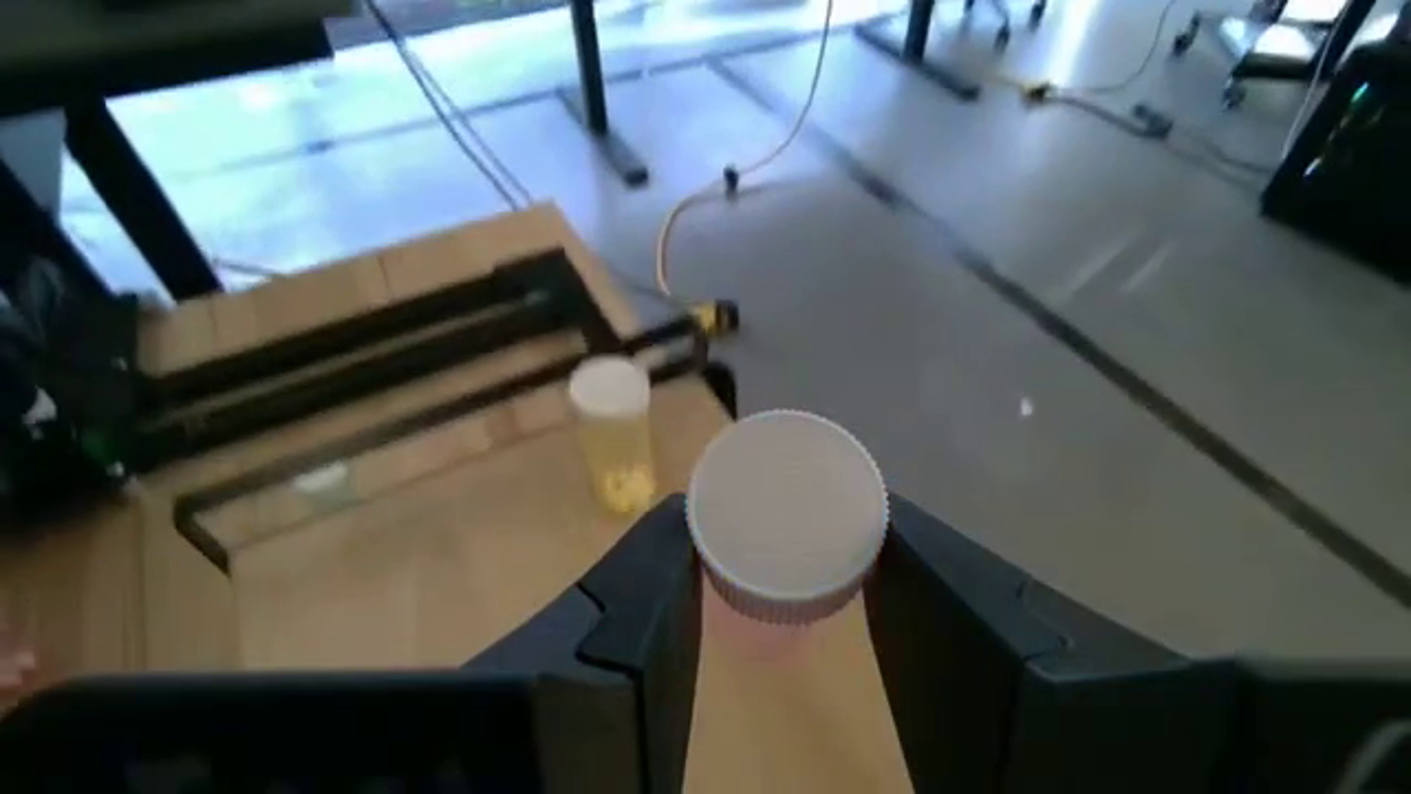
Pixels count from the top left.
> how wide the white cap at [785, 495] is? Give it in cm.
2.6 cm
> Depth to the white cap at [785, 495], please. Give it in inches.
3.6 in
